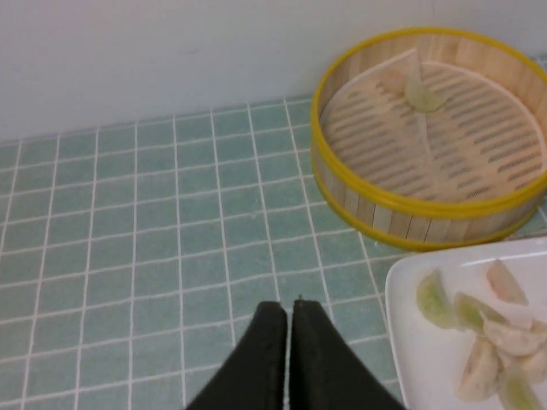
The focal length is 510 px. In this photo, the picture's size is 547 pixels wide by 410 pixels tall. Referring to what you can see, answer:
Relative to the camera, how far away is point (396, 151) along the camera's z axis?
56.2cm

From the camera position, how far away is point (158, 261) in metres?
0.533

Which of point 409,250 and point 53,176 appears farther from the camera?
point 53,176

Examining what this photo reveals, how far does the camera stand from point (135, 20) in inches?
21.56

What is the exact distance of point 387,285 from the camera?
46.8cm

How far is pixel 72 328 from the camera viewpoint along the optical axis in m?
0.495

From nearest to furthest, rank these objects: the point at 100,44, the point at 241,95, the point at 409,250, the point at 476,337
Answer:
the point at 476,337 < the point at 409,250 < the point at 100,44 < the point at 241,95

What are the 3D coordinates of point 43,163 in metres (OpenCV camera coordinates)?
(-0.276, -0.049, 0.622)

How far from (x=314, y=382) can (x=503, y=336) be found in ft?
1.302

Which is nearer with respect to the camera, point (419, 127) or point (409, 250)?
point (409, 250)

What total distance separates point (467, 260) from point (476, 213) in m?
0.053

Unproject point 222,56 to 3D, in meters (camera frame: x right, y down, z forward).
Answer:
(-0.059, -0.173, 0.602)

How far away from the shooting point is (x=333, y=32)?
0.601 meters

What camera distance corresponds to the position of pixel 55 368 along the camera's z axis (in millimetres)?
472

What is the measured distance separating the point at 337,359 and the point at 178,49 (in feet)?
1.798

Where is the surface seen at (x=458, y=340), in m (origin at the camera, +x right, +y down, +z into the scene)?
(0.165, 0.121, 0.458)

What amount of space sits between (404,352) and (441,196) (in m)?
0.165

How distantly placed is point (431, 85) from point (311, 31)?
0.155 m

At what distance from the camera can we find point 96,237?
0.555 metres

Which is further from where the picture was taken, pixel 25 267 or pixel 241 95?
pixel 241 95

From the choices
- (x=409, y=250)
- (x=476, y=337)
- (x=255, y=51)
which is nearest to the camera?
(x=476, y=337)

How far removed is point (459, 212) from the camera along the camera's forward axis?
0.466m

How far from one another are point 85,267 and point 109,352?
0.100 m
